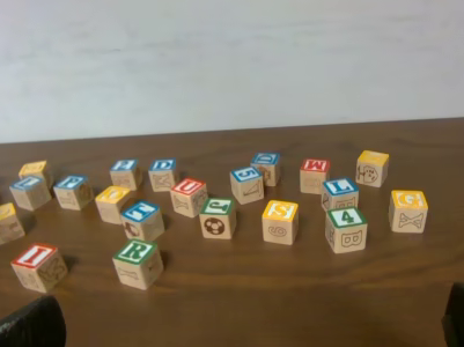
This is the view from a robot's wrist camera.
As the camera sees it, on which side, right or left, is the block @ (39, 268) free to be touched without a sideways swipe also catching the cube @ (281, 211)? left
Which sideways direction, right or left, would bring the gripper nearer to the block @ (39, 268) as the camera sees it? left
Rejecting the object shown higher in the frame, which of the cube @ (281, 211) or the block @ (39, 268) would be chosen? the block
